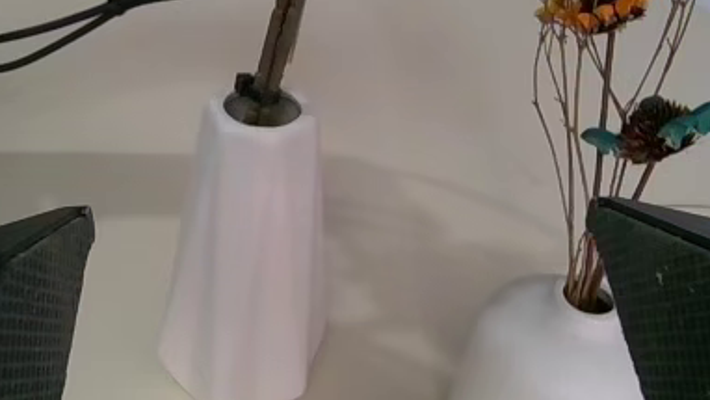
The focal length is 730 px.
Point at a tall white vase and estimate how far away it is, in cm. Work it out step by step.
Position in the image: (244, 324)
Edges: (179, 246), (320, 272)
Apparent size = √((320 - 179)² + (272 - 246)²) = 143 px
Real size ≈ 5.9 cm
Depth = focal length × real size / apparent size = 730 × 5.9 / 143 = 30.1 cm
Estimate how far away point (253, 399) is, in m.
0.318
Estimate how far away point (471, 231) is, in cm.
46.3
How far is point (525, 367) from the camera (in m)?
0.279
